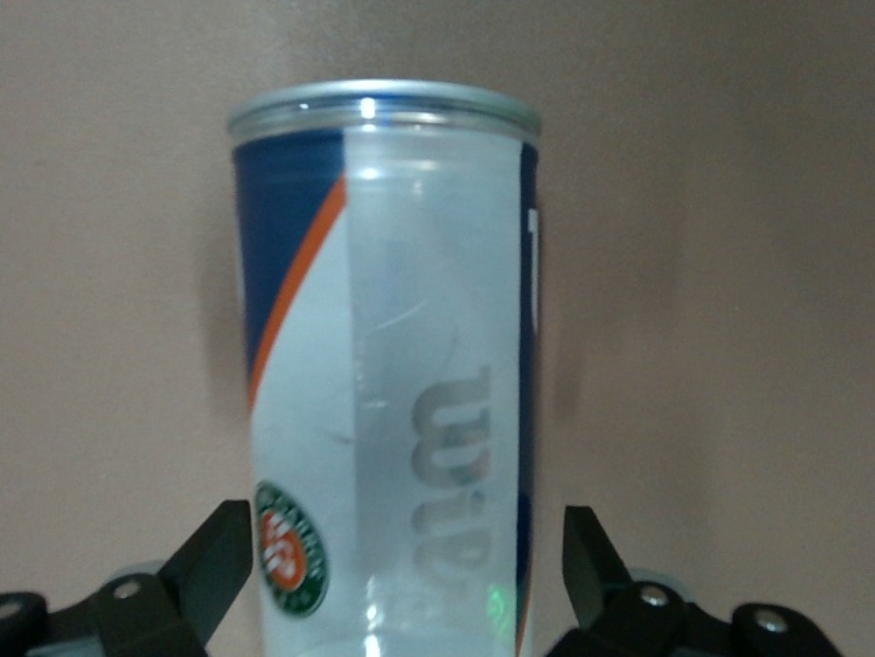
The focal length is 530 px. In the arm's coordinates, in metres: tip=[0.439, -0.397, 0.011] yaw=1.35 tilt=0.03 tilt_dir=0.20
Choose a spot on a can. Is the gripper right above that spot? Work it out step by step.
Can: at (387, 212)
Going straight down, the gripper lands at: (408, 534)
Gap right in the picture ~ 0.002 m
Gap up in the picture ~ 0.092 m
Picture right, in the arm's axes = (cos(yaw), sin(yaw)) = (cos(1.35), sin(1.35)) = (0.219, 0.976)
Picture up, in the arm's axes = (-sin(yaw), cos(yaw)) = (-0.976, 0.219)
Move = gap right * picture right + gap up * picture up = 0.002 * (0.219, 0.976) + 0.092 * (-0.976, 0.219) = (-0.089, 0.022) m
Goal = tip + move = (0.439, -0.397) + (-0.089, 0.022) = (0.350, -0.375) m
Distance to move = sqrt((-0.089)**2 + 0.022**2) = 0.092 m
Lined up (within 0.02 m)? 0.092 >= 0.02, so no
